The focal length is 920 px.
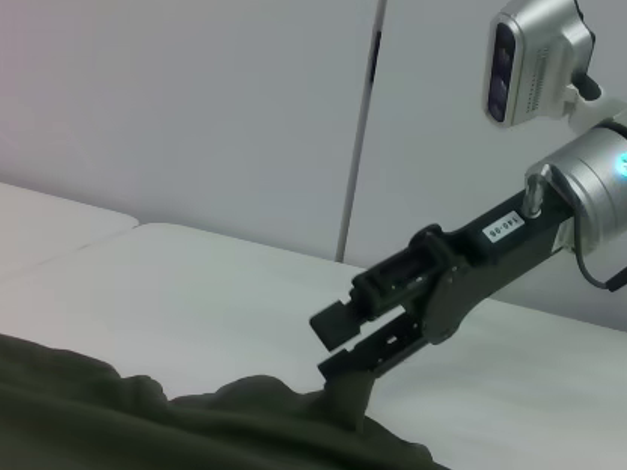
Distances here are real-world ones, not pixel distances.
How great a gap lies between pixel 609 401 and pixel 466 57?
297 millimetres

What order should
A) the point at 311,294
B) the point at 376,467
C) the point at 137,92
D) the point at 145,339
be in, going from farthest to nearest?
the point at 137,92
the point at 311,294
the point at 145,339
the point at 376,467

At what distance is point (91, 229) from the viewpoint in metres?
0.805

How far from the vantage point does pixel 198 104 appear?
829mm

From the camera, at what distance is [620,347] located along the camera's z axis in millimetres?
711

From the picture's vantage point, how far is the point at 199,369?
55.7 centimetres

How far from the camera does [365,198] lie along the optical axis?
802 millimetres

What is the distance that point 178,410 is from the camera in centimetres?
46.7

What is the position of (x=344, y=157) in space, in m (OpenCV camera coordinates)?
(0.027, -0.068, 0.797)

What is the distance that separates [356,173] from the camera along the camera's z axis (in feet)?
2.621

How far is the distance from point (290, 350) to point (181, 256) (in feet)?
0.639

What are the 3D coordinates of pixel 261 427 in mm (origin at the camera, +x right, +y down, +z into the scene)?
(-26, 96, 457)

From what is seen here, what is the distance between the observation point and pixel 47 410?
0.458 metres

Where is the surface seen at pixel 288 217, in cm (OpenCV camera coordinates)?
(-2.3, -1.6, 83.1)

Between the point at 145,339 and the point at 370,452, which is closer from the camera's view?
the point at 370,452

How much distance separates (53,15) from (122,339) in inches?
15.61

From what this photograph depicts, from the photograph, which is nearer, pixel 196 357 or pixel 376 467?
pixel 376 467

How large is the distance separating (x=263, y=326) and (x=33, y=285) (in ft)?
0.536

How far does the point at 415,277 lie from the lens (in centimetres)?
47.8

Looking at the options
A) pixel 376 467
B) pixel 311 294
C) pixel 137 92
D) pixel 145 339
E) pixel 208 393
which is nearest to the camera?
pixel 376 467

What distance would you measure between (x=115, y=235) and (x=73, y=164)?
0.128 m

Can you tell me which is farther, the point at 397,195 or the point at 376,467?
the point at 397,195

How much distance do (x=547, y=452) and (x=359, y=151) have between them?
35.1 cm
